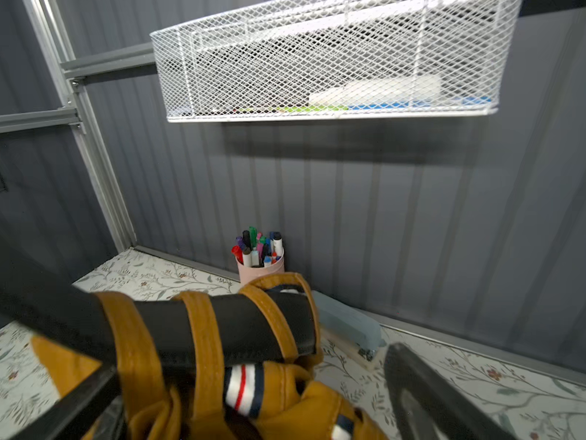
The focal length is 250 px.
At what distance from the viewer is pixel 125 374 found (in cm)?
7.2

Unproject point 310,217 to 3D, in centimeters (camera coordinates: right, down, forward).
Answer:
(3.0, -0.4, 48.2)

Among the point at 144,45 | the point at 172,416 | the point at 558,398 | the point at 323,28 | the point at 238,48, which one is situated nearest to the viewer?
the point at 172,416

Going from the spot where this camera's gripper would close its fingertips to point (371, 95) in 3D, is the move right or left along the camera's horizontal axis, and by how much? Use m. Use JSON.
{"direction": "right", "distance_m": 0.090}

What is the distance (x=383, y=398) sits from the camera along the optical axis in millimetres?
370

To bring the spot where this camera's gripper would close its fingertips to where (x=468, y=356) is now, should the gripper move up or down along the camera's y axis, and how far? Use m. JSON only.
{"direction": "down", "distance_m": 0.150}

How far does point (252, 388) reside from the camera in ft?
0.33

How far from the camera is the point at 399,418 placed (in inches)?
3.69

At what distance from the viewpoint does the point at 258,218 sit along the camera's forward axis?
53.2cm

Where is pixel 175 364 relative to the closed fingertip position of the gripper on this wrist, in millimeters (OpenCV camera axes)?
(-35, 1, -7)

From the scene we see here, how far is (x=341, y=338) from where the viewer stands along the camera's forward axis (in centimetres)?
42.4

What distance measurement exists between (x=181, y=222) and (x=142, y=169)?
0.550 feet

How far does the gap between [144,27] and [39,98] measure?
31.8 centimetres

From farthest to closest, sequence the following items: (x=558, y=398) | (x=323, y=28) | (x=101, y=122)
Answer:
1. (x=101, y=122)
2. (x=558, y=398)
3. (x=323, y=28)

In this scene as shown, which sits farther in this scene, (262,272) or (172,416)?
(262,272)

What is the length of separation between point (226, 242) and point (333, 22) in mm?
473

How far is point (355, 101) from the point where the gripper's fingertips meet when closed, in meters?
0.25

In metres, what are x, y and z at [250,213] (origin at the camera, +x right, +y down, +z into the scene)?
(-0.097, -0.013, 0.537)

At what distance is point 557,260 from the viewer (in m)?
0.36

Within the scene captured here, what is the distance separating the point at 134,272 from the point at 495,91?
74.5 centimetres

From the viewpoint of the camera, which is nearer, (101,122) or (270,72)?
(270,72)

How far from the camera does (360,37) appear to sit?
25.7 cm

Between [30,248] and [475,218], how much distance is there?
89.7cm

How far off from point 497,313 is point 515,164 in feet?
0.73

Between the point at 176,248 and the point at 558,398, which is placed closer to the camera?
the point at 558,398

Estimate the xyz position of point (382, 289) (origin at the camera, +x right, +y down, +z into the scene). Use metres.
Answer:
(0.164, 0.121, 0.485)

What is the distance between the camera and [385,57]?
254mm
